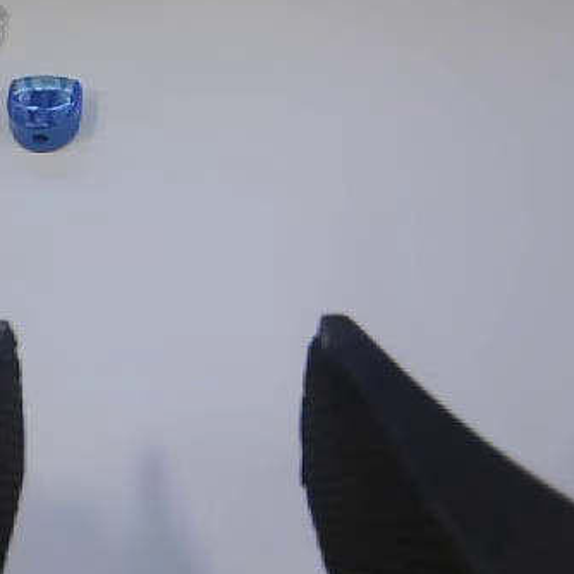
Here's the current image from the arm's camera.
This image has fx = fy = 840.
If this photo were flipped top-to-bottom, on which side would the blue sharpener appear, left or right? Left.
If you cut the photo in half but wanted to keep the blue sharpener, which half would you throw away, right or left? Right.
